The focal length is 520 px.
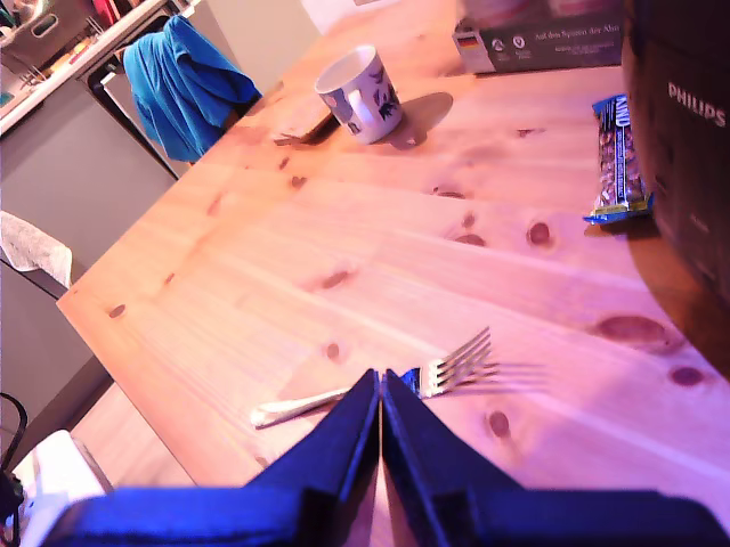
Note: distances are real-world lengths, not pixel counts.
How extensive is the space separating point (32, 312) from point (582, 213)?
2.074m

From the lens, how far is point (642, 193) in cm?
36.0

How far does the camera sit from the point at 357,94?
580 millimetres

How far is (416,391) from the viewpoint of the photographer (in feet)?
1.182

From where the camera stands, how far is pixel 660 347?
0.298m

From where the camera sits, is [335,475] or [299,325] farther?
[299,325]

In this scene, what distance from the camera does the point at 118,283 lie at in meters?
0.745

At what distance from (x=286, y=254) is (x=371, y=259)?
12.2cm

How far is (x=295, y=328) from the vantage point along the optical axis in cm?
47.6

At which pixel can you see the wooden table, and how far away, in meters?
(343, 228), 0.545 meters

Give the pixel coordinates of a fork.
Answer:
(456, 362)

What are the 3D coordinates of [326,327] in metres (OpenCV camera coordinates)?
(-0.040, 0.047, 0.455)

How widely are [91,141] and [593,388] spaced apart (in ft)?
6.525

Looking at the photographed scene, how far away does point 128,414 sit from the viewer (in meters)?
1.904

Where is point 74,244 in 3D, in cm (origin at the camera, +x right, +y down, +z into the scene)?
(-106.7, -10.6, 187.4)

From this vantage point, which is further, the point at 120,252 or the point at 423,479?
the point at 120,252

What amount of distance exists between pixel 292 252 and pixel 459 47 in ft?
0.991

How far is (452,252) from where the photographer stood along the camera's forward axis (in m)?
0.438

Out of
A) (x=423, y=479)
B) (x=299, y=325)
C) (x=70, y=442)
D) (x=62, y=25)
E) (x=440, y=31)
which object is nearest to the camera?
(x=423, y=479)
